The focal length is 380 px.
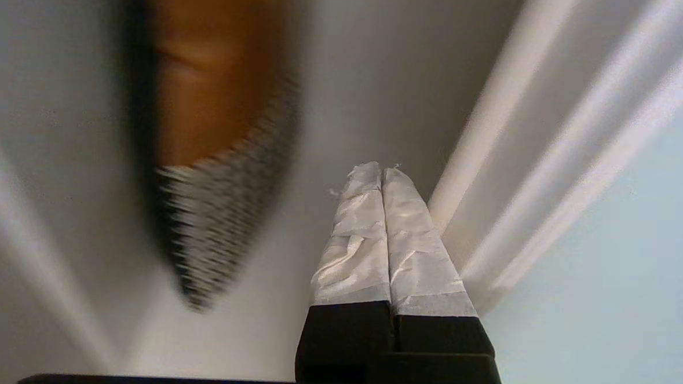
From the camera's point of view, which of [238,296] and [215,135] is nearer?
[215,135]

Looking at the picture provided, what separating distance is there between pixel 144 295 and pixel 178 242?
0.081 m

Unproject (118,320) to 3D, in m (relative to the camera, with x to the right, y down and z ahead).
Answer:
(-0.220, 0.127, 0.368)

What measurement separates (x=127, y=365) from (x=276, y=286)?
18.3 cm

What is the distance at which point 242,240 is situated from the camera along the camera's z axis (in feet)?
1.446

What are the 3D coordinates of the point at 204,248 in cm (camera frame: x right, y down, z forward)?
(-14.8, 6.1, 40.6)

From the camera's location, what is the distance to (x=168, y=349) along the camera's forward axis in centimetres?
42.3

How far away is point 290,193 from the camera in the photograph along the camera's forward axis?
24.31 inches

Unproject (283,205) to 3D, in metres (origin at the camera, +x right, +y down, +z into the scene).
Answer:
(-0.093, 0.021, 0.603)

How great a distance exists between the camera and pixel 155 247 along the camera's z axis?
0.436m

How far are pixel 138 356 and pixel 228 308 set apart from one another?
0.349 ft

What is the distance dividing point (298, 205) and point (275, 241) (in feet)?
0.261

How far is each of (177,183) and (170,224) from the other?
0.227 ft

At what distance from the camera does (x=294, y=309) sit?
0.476 metres

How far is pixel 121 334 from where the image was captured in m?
0.378

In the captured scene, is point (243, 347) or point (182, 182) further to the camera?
point (243, 347)

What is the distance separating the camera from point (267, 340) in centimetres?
44.4

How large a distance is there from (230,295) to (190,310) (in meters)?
0.049

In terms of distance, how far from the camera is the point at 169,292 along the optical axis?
467 millimetres

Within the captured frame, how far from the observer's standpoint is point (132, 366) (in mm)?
408
